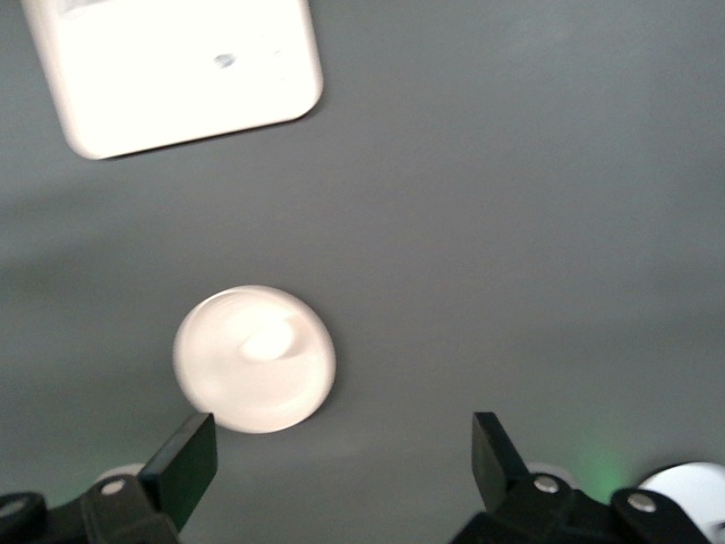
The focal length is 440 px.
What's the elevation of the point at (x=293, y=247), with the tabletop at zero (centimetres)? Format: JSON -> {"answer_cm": 0.0}
